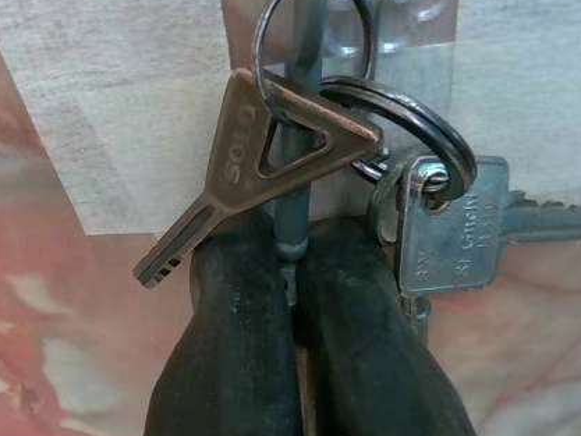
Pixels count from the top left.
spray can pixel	not in this picture
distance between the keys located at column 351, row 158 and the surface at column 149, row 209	48 mm
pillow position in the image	not in frame
